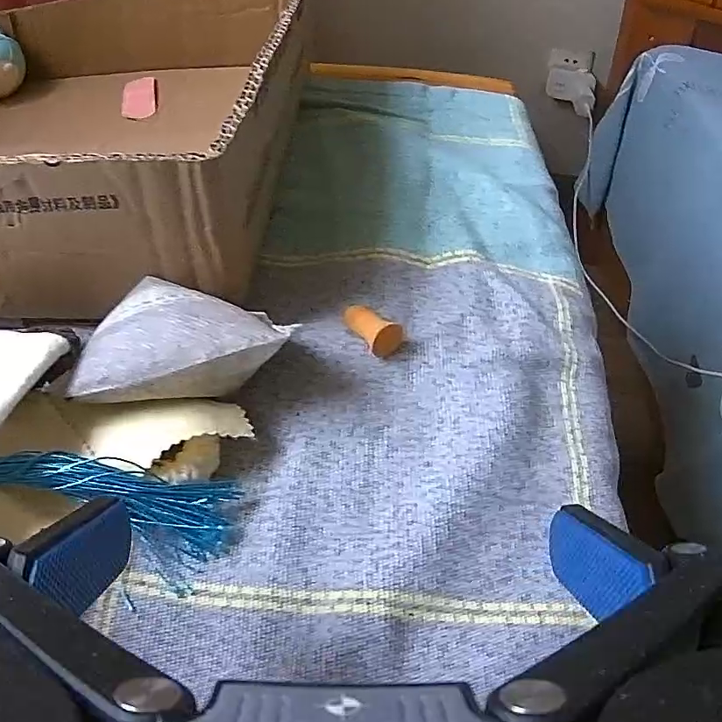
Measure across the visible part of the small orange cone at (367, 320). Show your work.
Real span ≈ 2.5 cm
Edge pixels: (350, 304), (398, 350)
Span in the image = √((398 − 350)² + (350 − 304)²) = 66 px
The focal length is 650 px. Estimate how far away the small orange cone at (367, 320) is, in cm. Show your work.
Depth = focal length × real span / span in the image = 650 × 2.5 / 66 = 24.6 cm
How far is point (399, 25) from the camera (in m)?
1.048
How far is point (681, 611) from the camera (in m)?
0.071
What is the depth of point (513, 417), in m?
0.222
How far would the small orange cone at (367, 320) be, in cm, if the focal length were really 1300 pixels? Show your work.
Depth = focal length × real span / span in the image = 1300 × 2.5 / 66 = 49.2 cm
